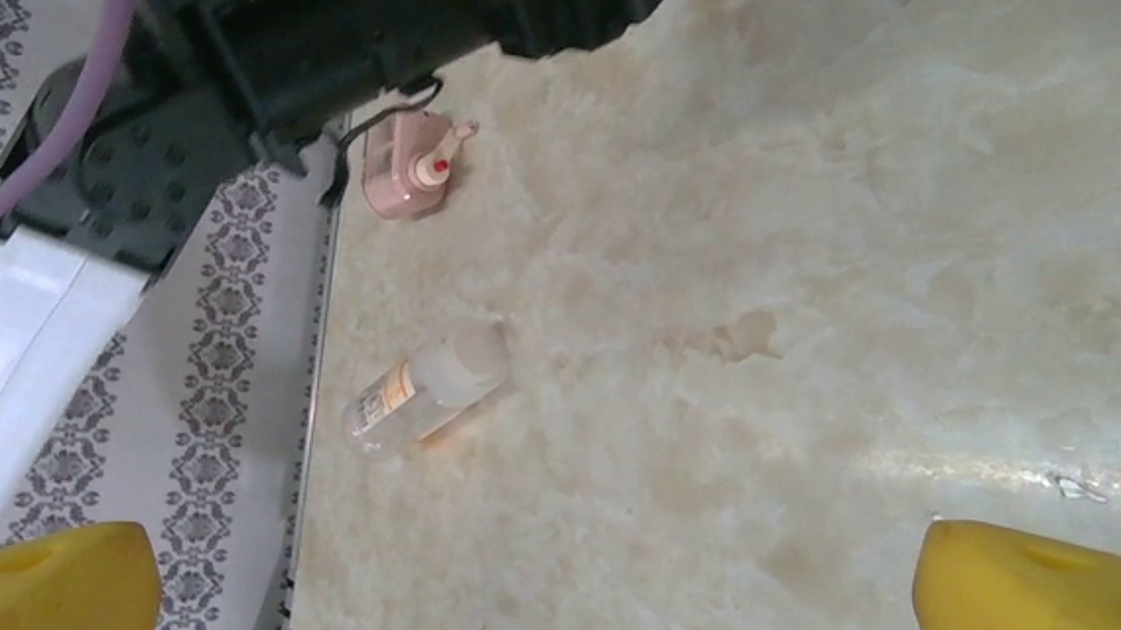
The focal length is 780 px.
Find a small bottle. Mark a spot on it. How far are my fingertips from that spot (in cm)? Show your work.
Where the fingertips would meet: pixel (537, 560), depth ≈ 9.3 cm
Small bottle: pixel (424, 388), depth ≈ 54.7 cm
Forward = object depth - fingertip depth = 54.7 - 9.3 = 45.4 cm
Right of the fingertips ≈ -7.7 cm
Down from the fingertips ≈ 5.0 cm
Total distance = sqrt(forward^2 + right^2 + down^2) = sqrt(45.4^2 + (-7.7)^2 + 5.0^2) = 46.3 cm
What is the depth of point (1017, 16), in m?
0.34
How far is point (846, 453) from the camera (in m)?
0.36
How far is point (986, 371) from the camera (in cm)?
32.2
